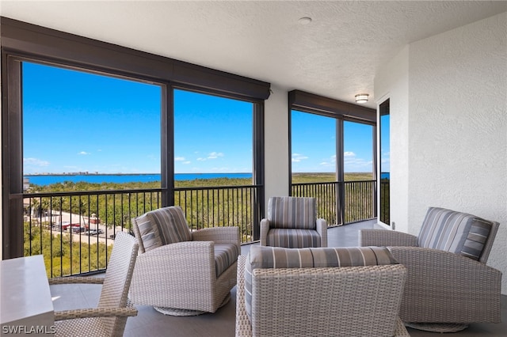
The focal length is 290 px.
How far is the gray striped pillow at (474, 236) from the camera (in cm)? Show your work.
Edge pixels: (483, 219), (470, 258)
True size: about 28.6 cm
Apparent size = sqrt((483 - 470)^2 + (258 - 219)^2) = 41 px
Depth = focal length * true size / apparent size = 290 * 28.6 / 41 = 202.3 cm
